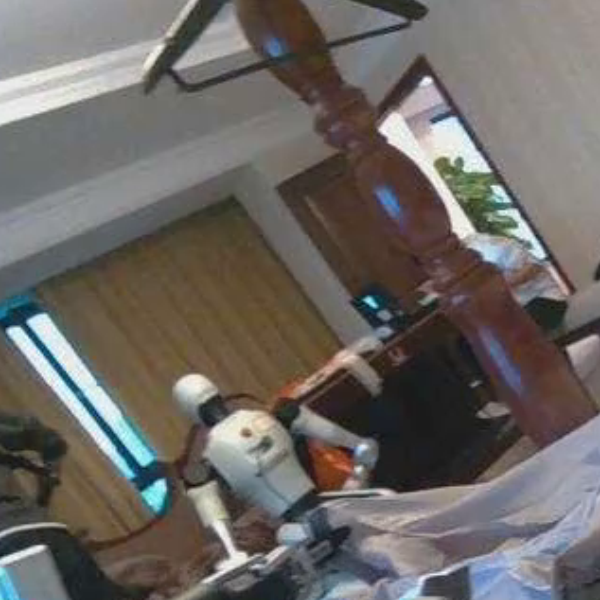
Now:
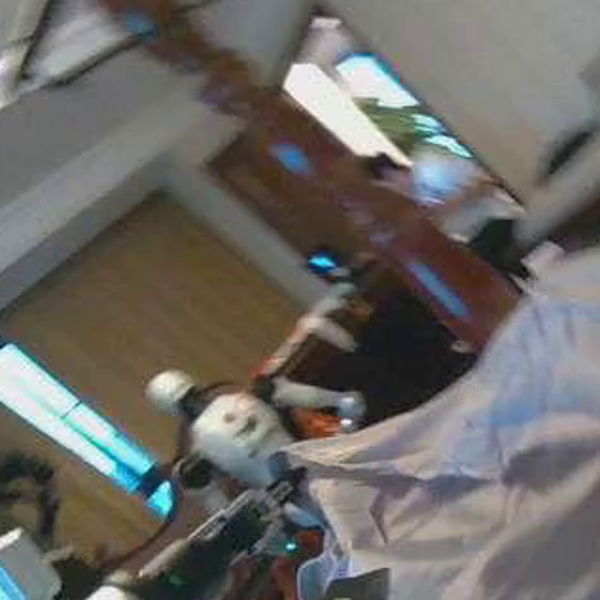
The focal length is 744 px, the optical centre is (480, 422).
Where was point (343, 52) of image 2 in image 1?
[439, 112]
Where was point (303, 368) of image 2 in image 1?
[328, 401]
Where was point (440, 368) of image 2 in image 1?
[459, 431]
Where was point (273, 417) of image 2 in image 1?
[287, 442]
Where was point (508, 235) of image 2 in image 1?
[560, 318]
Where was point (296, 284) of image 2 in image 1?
[338, 317]
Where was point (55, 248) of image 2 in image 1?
[118, 231]
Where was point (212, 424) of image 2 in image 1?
[227, 436]
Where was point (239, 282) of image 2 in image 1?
[283, 303]
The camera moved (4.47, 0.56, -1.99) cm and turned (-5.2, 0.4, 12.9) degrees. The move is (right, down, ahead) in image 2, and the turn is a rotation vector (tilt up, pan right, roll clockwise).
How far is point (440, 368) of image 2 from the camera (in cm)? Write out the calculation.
Same point in image 1: (459, 431)
Lens distortion: small
Corrected for the turn = (459, 431) rotated by (5.2, -0.4, -12.9) degrees = (449, 369)
Disparity in x = 449 - 440 = 9 px, too small to triangulate
Depth by eye ~ 396.6 cm
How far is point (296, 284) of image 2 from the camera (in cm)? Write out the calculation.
Same point in image 1: (338, 317)
Lens distortion: small
Corrected for the turn = (338, 317) rotated by (5.2, -0.4, -12.9) degrees = (303, 283)
Disparity in x = 303 - 296 = 7 px, too small to triangulate
Depth by eye ~ 521.9 cm
